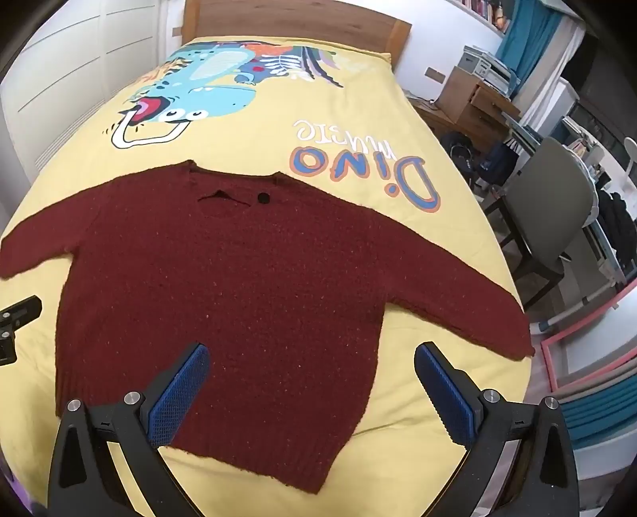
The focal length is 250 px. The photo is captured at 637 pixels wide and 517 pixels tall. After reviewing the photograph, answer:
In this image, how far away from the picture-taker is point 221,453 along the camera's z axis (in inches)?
7.67

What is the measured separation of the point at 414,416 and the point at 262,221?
0.353 metres

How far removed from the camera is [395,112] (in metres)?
0.836

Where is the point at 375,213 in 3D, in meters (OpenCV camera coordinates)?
(0.097, -0.078, 0.406)

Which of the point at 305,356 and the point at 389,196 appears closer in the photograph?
the point at 305,356

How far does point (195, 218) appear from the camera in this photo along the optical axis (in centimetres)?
33.8

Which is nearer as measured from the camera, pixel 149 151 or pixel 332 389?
pixel 332 389

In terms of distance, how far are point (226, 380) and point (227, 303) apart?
9.4 centimetres

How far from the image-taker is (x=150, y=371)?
220 mm

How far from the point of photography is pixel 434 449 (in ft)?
0.762

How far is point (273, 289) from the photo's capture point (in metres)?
0.308

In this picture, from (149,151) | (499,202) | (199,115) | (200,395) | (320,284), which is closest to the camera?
(200,395)

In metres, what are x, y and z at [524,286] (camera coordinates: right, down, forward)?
(1.262, 0.149, 1.100)

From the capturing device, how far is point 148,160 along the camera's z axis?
40.2 centimetres

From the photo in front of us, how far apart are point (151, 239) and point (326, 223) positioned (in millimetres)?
270

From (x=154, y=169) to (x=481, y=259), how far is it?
69.2 centimetres

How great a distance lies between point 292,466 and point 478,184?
2.075m

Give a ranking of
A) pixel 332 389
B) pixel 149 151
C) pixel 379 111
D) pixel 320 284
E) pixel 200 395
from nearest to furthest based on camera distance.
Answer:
pixel 200 395 < pixel 332 389 < pixel 320 284 < pixel 149 151 < pixel 379 111

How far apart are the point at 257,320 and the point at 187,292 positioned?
9.9 cm

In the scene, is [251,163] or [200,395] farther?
[251,163]

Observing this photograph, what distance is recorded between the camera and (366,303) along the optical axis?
32.0 cm

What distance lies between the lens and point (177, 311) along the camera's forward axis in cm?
26.4

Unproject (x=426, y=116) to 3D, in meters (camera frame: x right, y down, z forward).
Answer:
(0.746, -0.991, 1.372)
